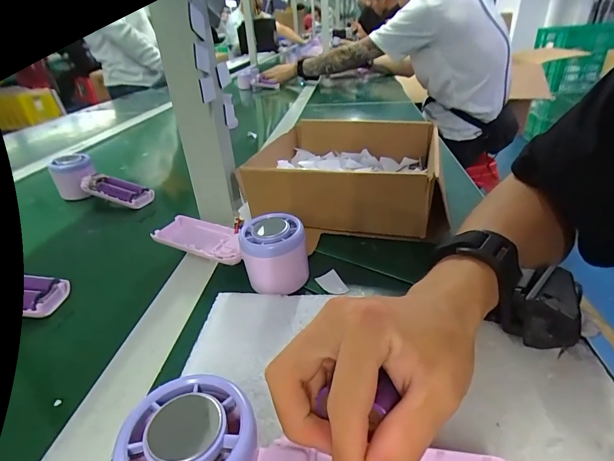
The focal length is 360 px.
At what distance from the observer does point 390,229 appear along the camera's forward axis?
14.82 inches

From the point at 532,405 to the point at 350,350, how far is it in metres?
0.128

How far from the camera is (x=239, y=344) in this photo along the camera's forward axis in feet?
0.834

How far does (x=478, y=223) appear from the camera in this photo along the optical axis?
12.05 inches

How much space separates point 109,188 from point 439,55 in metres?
1.073

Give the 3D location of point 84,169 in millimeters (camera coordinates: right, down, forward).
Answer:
(-324, -89, 518)

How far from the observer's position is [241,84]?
1.435 m

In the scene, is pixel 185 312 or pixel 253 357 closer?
pixel 253 357

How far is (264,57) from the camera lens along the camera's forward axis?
2185 mm

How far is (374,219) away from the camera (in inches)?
14.81

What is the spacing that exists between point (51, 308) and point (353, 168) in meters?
0.379

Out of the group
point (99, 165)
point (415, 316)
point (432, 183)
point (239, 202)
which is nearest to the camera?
point (415, 316)

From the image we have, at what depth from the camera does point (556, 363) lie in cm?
22.8

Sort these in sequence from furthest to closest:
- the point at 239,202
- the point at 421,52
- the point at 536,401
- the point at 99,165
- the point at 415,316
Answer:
the point at 421,52, the point at 99,165, the point at 239,202, the point at 536,401, the point at 415,316

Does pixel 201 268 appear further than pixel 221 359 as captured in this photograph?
Yes

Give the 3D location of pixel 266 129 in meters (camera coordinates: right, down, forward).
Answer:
(-0.178, -0.440, 1.551)

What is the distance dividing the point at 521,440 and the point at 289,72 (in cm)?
136.7

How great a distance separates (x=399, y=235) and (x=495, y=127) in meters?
1.039

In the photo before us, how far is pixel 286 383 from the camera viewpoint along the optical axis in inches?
6.35

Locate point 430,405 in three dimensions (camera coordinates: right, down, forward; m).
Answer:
(0.054, 0.076, 0.154)

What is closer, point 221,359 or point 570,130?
point 221,359

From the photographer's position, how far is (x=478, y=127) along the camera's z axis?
1.176 m

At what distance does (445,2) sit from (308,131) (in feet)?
2.790
